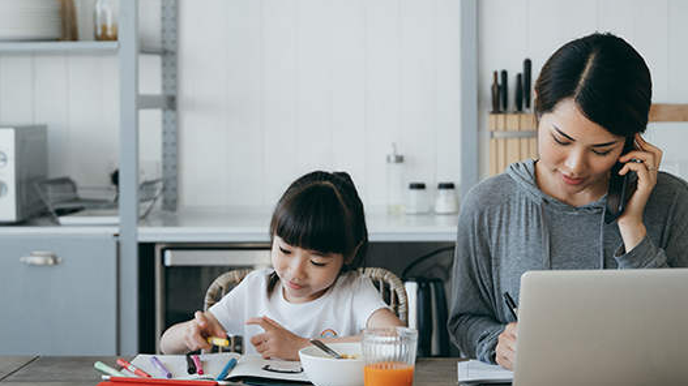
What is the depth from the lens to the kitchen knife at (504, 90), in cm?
293.9
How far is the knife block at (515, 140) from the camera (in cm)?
291.4
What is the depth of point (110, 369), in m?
1.36
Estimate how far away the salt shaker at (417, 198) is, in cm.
294.1
